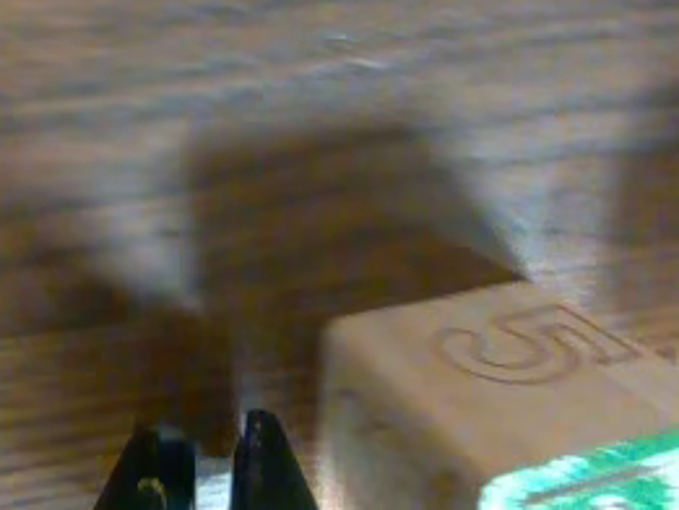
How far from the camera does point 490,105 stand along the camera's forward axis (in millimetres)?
101

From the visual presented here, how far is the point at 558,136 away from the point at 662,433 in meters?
0.037

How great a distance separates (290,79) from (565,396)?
0.042 m

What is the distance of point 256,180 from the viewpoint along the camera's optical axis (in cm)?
9.1

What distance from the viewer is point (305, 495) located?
7.8cm

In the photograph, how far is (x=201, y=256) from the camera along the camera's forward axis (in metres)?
0.091

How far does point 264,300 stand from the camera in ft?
0.318

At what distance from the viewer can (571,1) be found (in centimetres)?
10.1

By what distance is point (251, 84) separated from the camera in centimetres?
8.6

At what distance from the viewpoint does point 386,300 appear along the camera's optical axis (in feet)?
0.345

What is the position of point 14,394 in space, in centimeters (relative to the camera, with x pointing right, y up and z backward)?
(-3.5, -1.5, -8.7)

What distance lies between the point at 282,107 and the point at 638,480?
4.9cm

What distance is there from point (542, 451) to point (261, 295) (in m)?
0.033

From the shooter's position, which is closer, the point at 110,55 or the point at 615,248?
the point at 110,55

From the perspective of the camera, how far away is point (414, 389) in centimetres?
9.0

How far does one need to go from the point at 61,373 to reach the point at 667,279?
3.26 inches

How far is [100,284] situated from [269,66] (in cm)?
2.9

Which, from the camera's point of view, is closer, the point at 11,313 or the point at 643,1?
the point at 11,313

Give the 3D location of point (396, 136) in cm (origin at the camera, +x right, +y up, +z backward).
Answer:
(0.6, 1.3, -9.7)

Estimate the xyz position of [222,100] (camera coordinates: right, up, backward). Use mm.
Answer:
(-12, 16, -85)

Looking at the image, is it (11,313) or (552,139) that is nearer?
(11,313)
